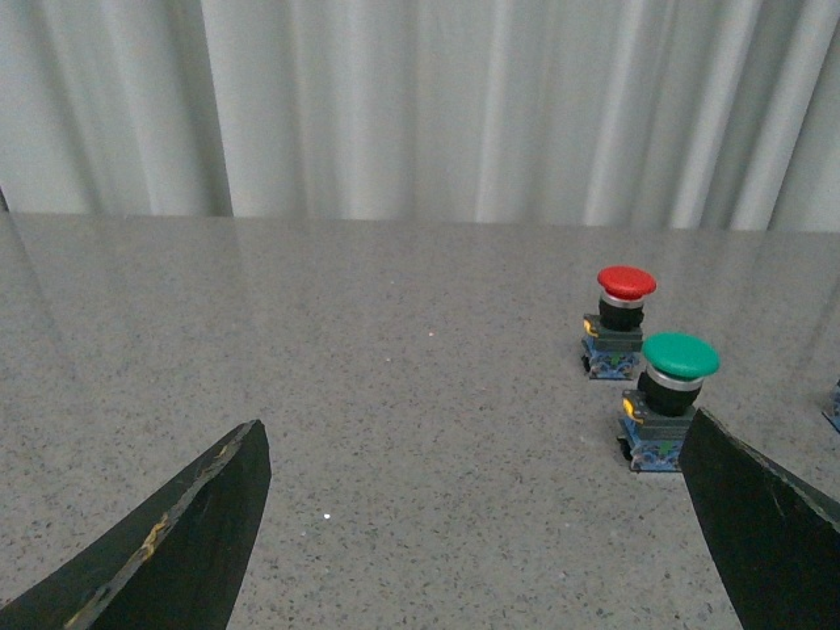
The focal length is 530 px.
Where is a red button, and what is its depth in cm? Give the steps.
Pixel: (625, 282)
Opposite edges: (600, 284), (655, 284)
Size in pixels = 655 - 600 = 55 px
Physical size ≈ 3.5 cm
Depth = focal length · physical size / size in pixels = 530 · 3.5 / 55 = 33.7 cm
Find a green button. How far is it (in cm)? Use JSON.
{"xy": [680, 355], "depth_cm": 27.4}
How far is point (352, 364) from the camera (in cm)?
39.4
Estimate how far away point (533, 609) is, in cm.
22.8
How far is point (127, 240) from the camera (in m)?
0.616
